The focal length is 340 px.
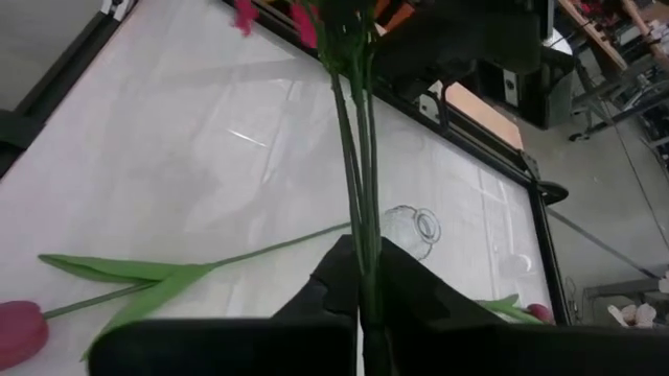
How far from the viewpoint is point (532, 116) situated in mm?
183

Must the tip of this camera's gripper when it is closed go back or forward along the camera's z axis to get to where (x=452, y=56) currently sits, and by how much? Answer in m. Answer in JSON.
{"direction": "forward", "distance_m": 0.038}

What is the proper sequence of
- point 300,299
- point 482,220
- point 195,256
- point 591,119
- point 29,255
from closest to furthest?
1. point 300,299
2. point 29,255
3. point 195,256
4. point 482,220
5. point 591,119

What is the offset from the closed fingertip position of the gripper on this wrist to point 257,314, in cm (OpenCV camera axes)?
(-8.0, 9.2, 18.6)

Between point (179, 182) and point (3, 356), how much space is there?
6.24 inches

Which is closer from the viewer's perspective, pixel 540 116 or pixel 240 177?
pixel 540 116

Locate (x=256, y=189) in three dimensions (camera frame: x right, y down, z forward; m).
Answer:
(-0.081, 0.000, 0.343)

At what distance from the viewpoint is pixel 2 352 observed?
0.185 meters

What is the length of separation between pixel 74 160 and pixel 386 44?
0.258 meters

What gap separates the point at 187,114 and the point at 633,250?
4.184m

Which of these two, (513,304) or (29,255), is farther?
(513,304)

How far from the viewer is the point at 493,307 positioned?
0.462 metres

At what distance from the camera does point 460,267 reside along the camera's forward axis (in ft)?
1.563

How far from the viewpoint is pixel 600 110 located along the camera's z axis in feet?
10.577

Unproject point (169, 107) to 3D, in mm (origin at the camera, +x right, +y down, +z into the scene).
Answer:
(-162, -80, 325)

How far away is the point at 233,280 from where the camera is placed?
0.295 metres

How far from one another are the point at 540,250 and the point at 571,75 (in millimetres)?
556

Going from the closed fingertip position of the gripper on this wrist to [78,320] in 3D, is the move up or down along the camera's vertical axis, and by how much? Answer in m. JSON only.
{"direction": "down", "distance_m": 0.070}

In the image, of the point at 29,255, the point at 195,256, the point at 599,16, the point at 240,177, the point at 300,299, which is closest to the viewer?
the point at 300,299

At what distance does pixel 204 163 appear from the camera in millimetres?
322

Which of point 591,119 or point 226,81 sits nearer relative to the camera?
point 226,81

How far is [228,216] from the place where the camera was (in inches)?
12.40

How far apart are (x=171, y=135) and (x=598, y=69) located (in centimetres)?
396.3

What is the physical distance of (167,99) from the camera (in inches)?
12.86

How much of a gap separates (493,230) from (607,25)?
11.303 ft

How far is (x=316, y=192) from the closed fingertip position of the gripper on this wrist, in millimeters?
278

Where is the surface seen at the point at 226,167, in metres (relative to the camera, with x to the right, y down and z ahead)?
(-0.109, -0.022, 0.333)
